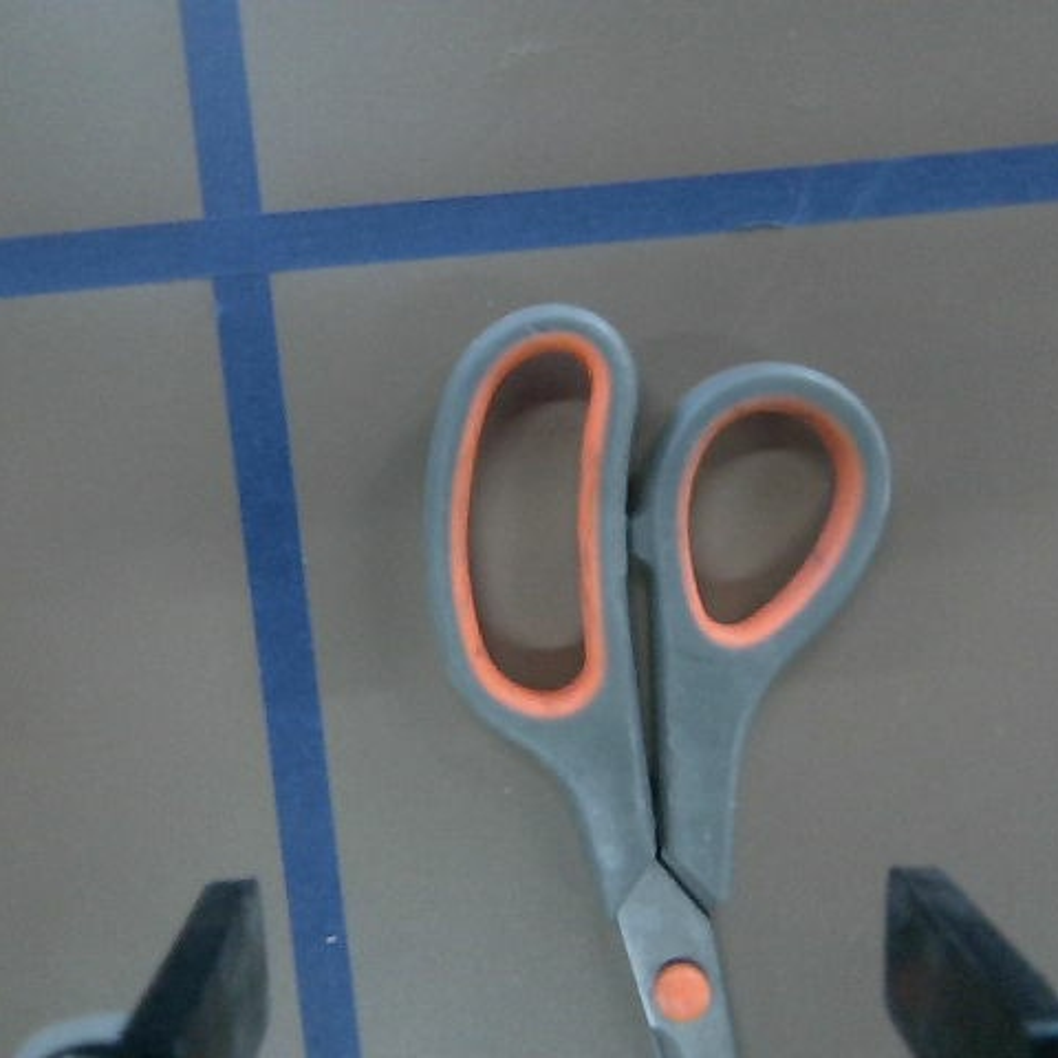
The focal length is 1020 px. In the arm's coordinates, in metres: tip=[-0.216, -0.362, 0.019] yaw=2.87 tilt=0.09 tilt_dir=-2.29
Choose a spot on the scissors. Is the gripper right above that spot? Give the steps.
Scissors: at (660, 869)
Spot straight below the gripper: (552, 844)
Error right in the picture ~ 0.019 m
Error up in the picture ~ -0.003 m
Picture right, in the arm's axes = (cos(yaw), sin(yaw)) = (cos(2.87), sin(2.87)) = (-0.963, 0.268)
Picture up, in the arm's axes = (-sin(yaw), cos(yaw)) = (-0.268, -0.963)
Move = error right * picture right + error up * picture up = 0.019 * (-0.963, 0.268) + (-0.003) * (-0.268, -0.963) = (-0.017, 0.008) m
Target = tip + move = (-0.216, -0.362) + (-0.017, 0.008) = (-0.233, -0.354) m
Length of the move = sqrt((-0.017)**2 + 0.008**2) = 0.019 m
Lined up (within 0.02 m)? 0.019 < 0.02, so yes
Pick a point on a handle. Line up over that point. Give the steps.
Handle: at (578, 726)
Spot straight below the gripper: (552, 844)
Error right in the picture ~ 0.004 m
Error up in the picture ~ 0.023 m
Picture right, in the arm's axes = (cos(yaw), sin(yaw)) = (cos(2.87), sin(2.87)) = (-0.963, 0.268)
Picture up, in the arm's axes = (-sin(yaw), cos(yaw)) = (-0.268, -0.963)
Move = error right * picture right + error up * picture up = 0.004 * (-0.963, 0.268) + 0.023 * (-0.268, -0.963) = (-0.010, -0.021) m
Target = tip + move = (-0.216, -0.362) + (-0.010, -0.021) = (-0.226, -0.383) m
Length of the move = sqrt((-0.010)**2 + (-0.021)**2) = 0.023 m
Already lined up (within 0.02 m)? 0.023 >= 0.02, so no
